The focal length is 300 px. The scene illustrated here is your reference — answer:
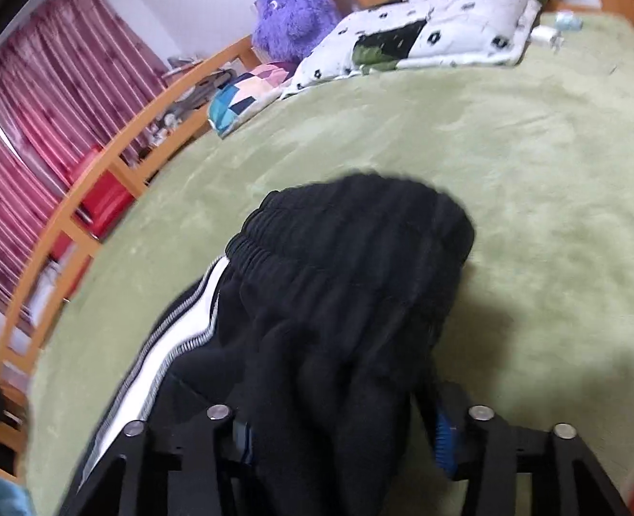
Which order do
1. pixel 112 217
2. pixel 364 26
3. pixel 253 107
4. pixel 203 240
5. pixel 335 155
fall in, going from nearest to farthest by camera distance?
pixel 335 155 < pixel 203 240 < pixel 364 26 < pixel 253 107 < pixel 112 217

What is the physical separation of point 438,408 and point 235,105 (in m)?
0.891

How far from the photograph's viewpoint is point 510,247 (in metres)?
0.140

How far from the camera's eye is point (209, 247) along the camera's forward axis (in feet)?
1.120

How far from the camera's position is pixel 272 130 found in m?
0.544

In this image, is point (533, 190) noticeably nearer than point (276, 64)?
Yes

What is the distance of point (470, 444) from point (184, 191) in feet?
2.230

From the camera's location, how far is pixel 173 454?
6.2cm

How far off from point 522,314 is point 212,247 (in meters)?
0.315

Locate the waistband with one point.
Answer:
[344,222]

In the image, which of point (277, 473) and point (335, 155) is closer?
point (277, 473)

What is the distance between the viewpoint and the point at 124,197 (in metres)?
1.512

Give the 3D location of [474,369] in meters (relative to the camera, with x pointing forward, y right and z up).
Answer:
(0.114, 0.071, -0.050)

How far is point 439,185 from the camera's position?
7.89 inches

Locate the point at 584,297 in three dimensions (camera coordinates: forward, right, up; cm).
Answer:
(9.9, 12.8, -1.6)

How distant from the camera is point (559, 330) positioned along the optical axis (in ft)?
0.326

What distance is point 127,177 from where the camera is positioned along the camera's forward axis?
0.873 metres

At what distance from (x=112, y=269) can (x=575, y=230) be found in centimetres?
84.5
